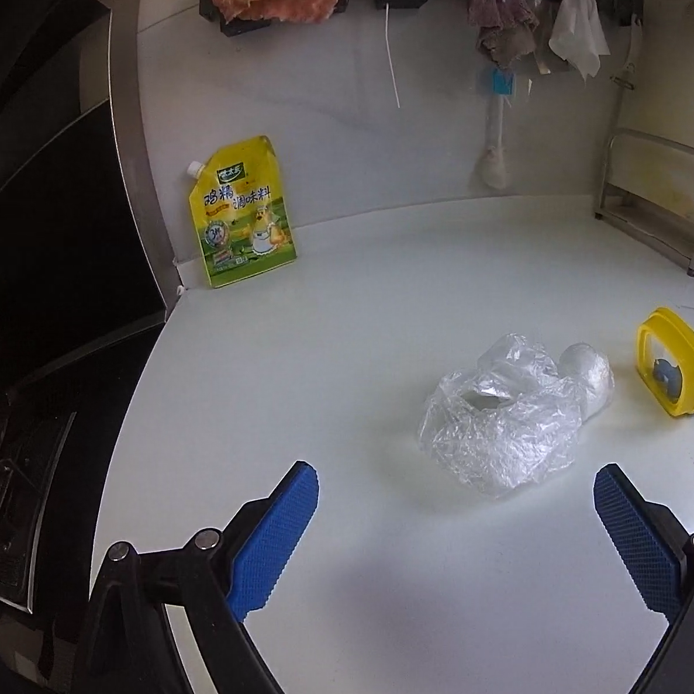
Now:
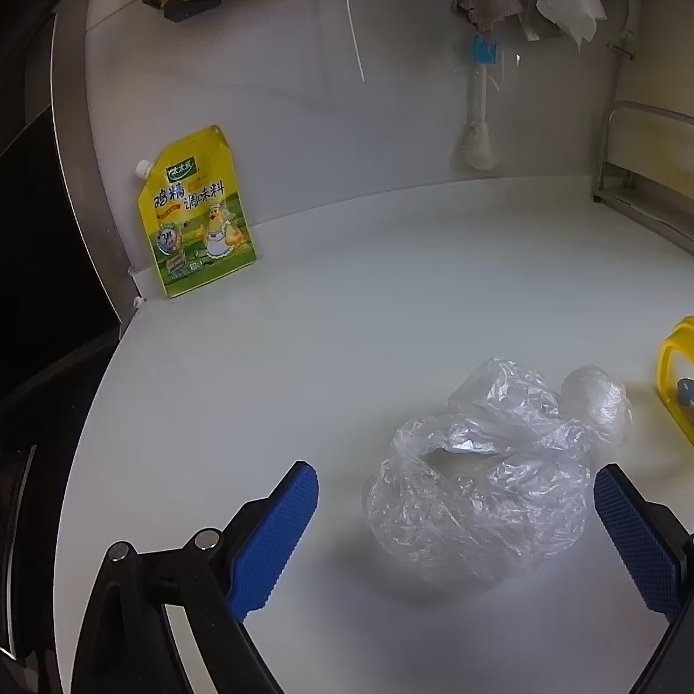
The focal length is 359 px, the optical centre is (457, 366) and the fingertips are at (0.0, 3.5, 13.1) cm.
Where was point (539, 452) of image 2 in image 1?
[543, 396]
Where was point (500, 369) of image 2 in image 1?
[515, 340]
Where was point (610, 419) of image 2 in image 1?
[595, 379]
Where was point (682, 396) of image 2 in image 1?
[656, 372]
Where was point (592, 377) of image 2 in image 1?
[582, 349]
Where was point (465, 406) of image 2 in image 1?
[489, 364]
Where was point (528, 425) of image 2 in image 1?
[535, 379]
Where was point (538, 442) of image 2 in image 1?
[542, 390]
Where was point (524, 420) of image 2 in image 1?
[532, 374]
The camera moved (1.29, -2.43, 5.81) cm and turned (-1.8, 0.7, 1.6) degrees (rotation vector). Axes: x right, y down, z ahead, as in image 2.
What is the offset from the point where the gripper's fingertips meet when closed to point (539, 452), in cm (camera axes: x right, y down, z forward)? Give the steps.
Match in image 1: (543, 396)
Lens distortion: small
Without the rotation = (543, 396) rotated by (1.8, -0.7, -1.6) degrees = (539, 382)
Parallax in y = 382 - 452 = -70 px
Pixels from centre = 382 - 366 = 16 px
Depth = (focal length · move down - pixels from centre · move ahead) / parallax = (359 · (-2.43) - 16 · 5.81) / (-70) = (-872.37 - 92.96) / (-70) = -965.33 / (-70) = 13.8 cm
Right of the camera ≈ 3.3 cm
Down from the camera ≈ 3.4 cm
Offset = (right, down, depth) - fingertips = (3.3, 3.4, 13.8) - (0.0, 3.5, 13.1) = (3.3, -0.1, 0.7) cm
Between the fingers? maybe
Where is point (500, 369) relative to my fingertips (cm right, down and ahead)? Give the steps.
Match in image 1: (515, 340)
Lens distortion: small
Without the rotation = (515, 340) rotated by (1.8, -0.7, -1.6) degrees = (510, 327)
Parallax in y = 327 - 369 = -42 px
Pixels from centre = 327 - 366 = -39 px
Depth = (focal length · move down - pixels from centre · move ahead) / parallax = (359 · (-2.43) - (-39) · 5.81) / (-42) = (-872.37 - (-226.59)) / (-42) = -645.78 / (-42) = 15.4 cm
Right of the camera = (x - centre x) · depth / focal length = (500 - 457) · 15.4 / 359 = 1.8 cm
Down from the camera = (y - centre y) · depth / focal length = (369 - 366) · 15.4 / 359 = 0.1 cm
Offset = (right, down, depth) - fingertips = (1.8, 0.1, 15.4) - (0.0, 3.5, 13.1) = (1.8, -3.4, 2.3) cm
Between the fingers? no
